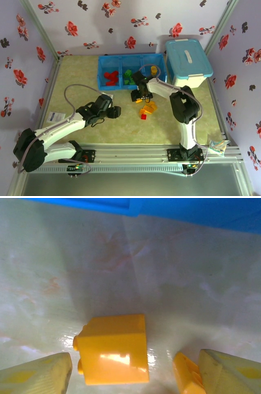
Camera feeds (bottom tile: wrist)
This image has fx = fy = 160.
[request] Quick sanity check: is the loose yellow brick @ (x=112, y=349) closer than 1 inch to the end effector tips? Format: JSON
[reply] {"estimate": true}
